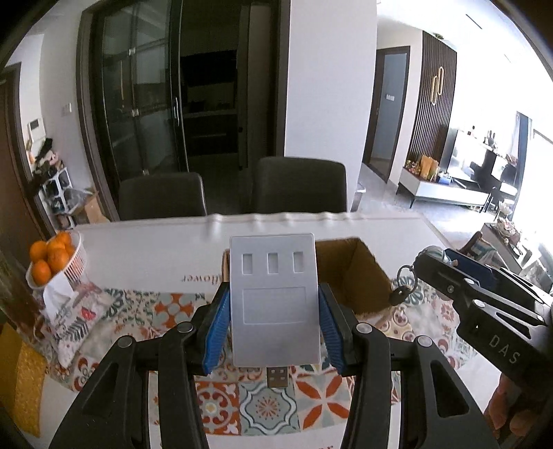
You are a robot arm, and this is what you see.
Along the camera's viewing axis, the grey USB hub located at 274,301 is 109 millimeters out.
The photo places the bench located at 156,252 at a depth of 527 millimeters.
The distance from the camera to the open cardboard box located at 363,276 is 350 millimeters.
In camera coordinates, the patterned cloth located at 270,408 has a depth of 259 millimeters.
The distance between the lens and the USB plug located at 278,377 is 99 millimeters.
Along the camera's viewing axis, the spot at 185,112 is 2759 millimeters out.
